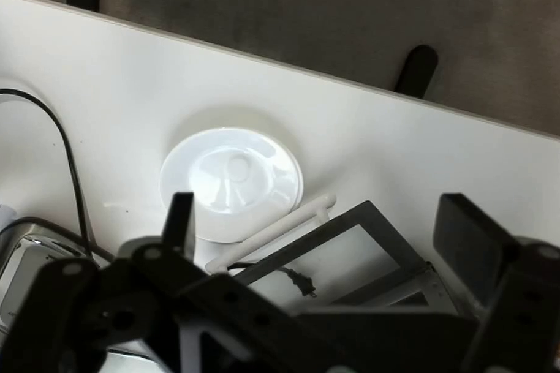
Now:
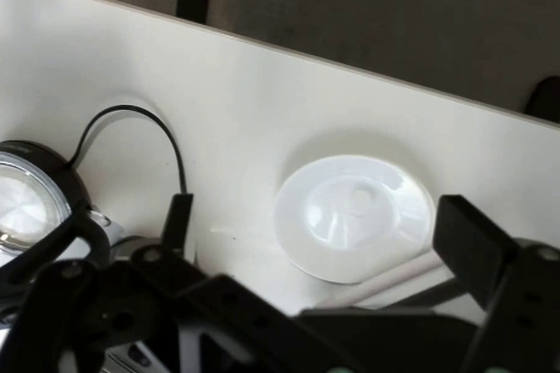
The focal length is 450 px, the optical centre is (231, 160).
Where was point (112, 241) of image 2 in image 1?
[2, 225]
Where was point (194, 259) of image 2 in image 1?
[90, 235]
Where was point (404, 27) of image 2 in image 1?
[293, 1]
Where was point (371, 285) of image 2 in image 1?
[252, 242]
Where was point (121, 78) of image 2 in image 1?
out of view
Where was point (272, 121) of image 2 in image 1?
[152, 100]
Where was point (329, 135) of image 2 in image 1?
[205, 110]
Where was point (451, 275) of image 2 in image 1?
[317, 228]
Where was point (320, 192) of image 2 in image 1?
[202, 163]
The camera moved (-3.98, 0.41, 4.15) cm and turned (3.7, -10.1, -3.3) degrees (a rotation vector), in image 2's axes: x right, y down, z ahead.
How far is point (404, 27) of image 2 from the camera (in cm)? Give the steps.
Match in image 1: (293, 1)
Lens distortion: small
Without the rotation = (293, 1) rotated by (-3.7, 10.1, 3.3) degrees = (383, 33)
Disparity in x = 383 - 404 = -21 px
Pixels from centre = 383 - 231 = 152 px
Depth = (focal length * move right - pixels from centre * move ahead) / disparity = (450 * (-3.98) - 152 * 4.15) / (-21) = (-1791 - 630.8) / (-21) = -2421.8 / (-21) = 115.3 cm
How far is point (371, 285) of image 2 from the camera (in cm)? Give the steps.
Match in image 1: (252, 242)
Lens distortion: small
Without the rotation = (252, 242) rotated by (-3.7, 10.1, 3.3) degrees = (328, 278)
Disparity in x = 328 - 371 = -43 px
Pixels from centre = 328 - 231 = 97 px
Depth = (focal length * move right - pixels from centre * move ahead) / disparity = (450 * (-3.98) - 97 * 4.15) / (-43) = (-1791 - 402.55) / (-43) = -2193.55 / (-43) = 51.0 cm
